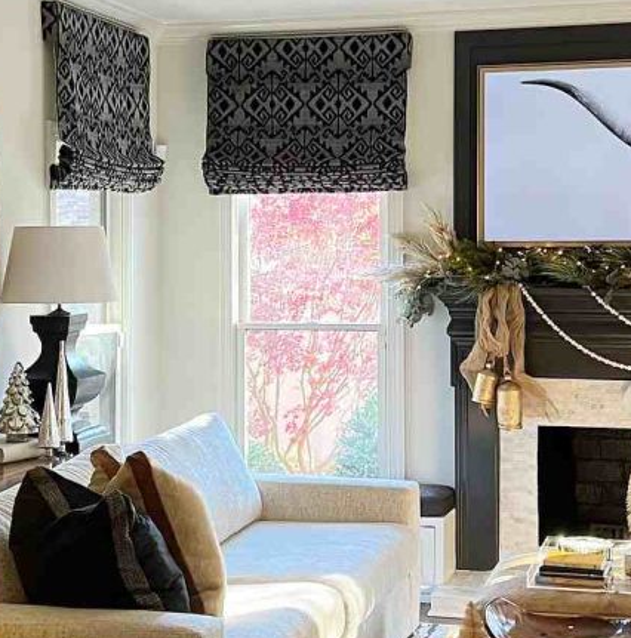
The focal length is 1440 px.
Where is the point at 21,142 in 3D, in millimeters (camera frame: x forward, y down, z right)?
(5623, -666, -1124)

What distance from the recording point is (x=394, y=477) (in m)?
6.64

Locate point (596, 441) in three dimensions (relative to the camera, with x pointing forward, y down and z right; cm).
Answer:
(632, 54, 123)

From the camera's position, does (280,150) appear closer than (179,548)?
No

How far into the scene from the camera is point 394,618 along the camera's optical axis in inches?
205

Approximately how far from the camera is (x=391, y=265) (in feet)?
21.7

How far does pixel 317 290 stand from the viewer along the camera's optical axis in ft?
22.2

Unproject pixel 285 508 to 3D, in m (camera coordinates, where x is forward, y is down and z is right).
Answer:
(5.51, 0.73, -0.12)

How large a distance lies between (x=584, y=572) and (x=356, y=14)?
299 centimetres

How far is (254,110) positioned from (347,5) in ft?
2.26

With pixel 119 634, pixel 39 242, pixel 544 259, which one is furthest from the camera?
pixel 544 259

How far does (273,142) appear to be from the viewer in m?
6.61

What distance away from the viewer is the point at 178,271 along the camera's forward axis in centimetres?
686

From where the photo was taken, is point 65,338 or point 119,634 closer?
point 119,634

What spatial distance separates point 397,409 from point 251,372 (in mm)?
736

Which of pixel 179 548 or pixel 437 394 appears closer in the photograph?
pixel 179 548

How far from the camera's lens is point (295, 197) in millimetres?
6775

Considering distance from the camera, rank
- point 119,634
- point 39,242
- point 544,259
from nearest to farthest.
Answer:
point 119,634 → point 39,242 → point 544,259

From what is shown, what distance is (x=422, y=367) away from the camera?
6.58m

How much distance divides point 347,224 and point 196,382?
1032 millimetres

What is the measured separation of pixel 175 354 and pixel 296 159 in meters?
1.09

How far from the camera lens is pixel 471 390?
633 centimetres

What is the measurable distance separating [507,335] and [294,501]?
1.29 m
